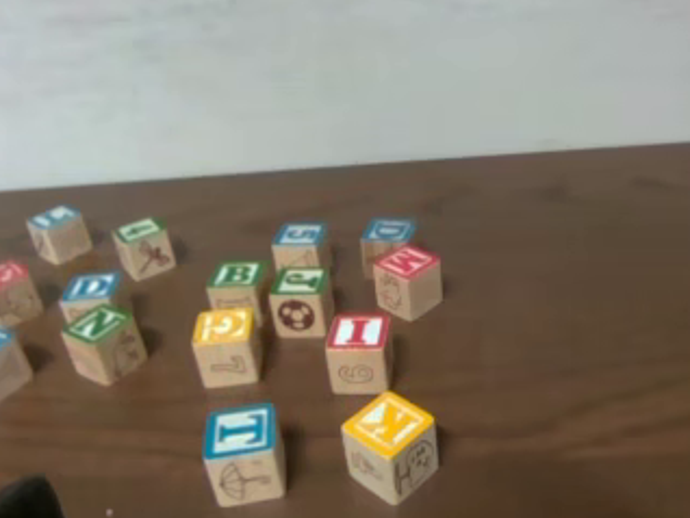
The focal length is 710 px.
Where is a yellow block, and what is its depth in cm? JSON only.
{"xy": [393, 421], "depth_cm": 30.7}
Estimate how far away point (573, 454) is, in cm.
32.3
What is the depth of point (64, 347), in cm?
42.4
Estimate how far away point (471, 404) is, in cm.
35.6
